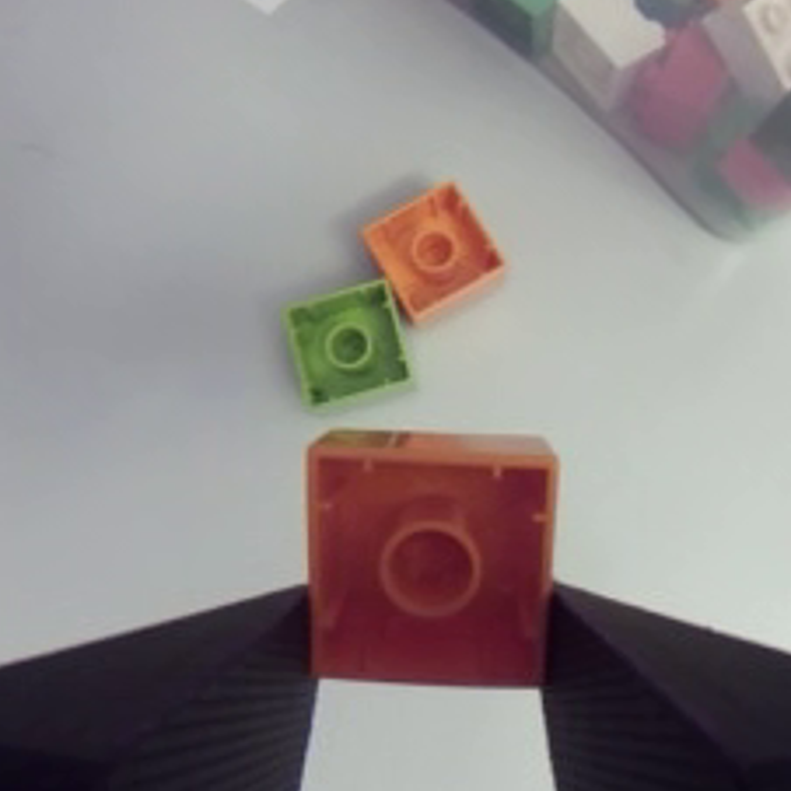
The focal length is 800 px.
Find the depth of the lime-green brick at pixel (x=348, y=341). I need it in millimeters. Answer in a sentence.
The lime-green brick at pixel (x=348, y=341) sits 234 mm from the camera.
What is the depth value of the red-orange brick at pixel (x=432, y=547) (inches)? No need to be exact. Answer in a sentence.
Seen from the camera, the red-orange brick at pixel (x=432, y=547) lies at a depth of 4 in.
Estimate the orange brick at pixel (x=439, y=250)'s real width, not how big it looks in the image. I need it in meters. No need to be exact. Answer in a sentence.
The width of the orange brick at pixel (x=439, y=250) is 0.03 m.
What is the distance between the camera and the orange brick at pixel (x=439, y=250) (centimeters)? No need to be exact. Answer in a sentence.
The orange brick at pixel (x=439, y=250) appears at a camera distance of 24 cm.
